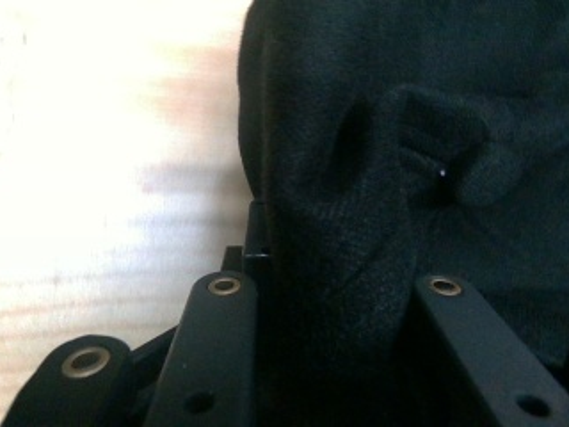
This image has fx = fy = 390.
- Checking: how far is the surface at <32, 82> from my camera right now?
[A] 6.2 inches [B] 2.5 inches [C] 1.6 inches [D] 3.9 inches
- A
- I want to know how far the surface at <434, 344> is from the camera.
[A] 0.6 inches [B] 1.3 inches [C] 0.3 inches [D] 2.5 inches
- D
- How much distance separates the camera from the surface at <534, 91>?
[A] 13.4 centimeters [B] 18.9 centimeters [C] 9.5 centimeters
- B
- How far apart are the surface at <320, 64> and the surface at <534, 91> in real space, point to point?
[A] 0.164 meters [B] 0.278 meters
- A
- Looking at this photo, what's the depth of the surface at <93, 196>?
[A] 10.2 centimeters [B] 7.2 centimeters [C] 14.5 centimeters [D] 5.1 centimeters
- C
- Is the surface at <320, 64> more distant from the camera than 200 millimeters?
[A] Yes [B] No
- B
